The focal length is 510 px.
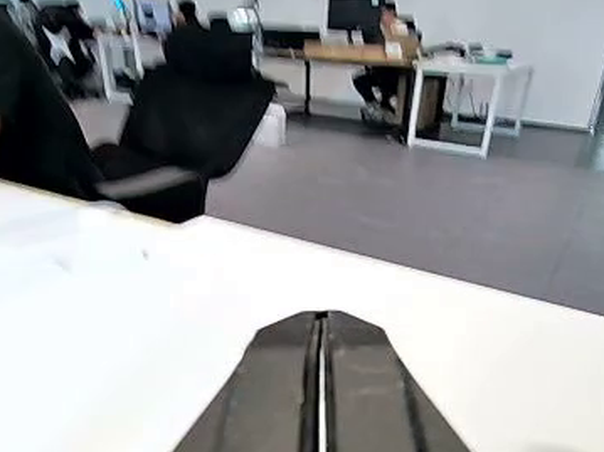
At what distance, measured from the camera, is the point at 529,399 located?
351 mm

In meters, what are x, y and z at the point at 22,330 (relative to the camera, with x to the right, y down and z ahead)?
(-0.217, 0.082, 0.395)

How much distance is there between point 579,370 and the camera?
0.389 metres

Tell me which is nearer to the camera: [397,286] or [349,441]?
[349,441]

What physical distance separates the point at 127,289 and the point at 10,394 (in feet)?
0.487

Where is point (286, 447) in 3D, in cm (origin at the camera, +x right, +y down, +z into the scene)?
(-0.2, 2.6, 5.8)

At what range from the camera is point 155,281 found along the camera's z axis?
0.484 metres

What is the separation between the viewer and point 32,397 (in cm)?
32.5

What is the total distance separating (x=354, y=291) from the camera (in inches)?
19.17

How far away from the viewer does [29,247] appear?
21.04 inches

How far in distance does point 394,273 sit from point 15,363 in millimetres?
352

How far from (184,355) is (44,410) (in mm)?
98

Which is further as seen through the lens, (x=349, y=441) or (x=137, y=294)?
(x=137, y=294)

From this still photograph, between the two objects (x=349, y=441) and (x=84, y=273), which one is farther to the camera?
(x=84, y=273)

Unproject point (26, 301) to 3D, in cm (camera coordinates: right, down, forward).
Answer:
(-23.4, 6.5, 43.4)

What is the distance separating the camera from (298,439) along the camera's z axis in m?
0.059

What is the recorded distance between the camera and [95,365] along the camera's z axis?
1.178 feet

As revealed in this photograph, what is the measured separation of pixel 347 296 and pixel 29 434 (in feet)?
0.923

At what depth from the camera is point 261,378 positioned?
0.226 ft

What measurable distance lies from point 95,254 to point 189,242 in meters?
0.097

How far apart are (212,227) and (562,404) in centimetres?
41.9
